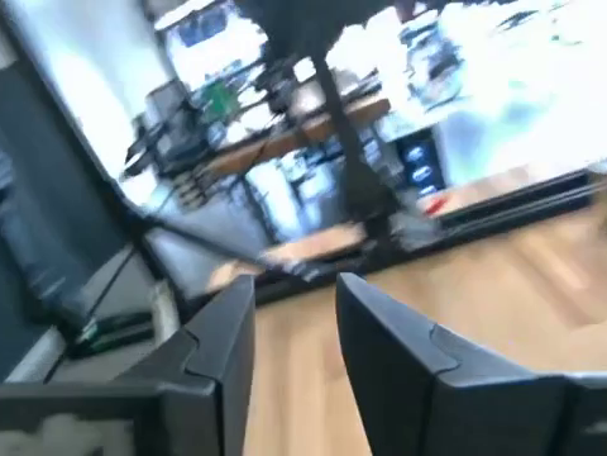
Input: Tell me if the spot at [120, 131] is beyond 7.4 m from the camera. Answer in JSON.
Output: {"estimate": false}
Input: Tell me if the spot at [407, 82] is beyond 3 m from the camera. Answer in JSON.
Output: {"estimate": true}
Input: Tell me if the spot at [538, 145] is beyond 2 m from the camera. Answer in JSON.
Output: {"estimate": true}
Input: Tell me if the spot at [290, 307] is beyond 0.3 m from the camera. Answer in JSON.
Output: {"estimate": true}
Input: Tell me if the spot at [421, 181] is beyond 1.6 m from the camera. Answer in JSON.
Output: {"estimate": true}
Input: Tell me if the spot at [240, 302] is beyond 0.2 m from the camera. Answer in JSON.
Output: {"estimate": false}
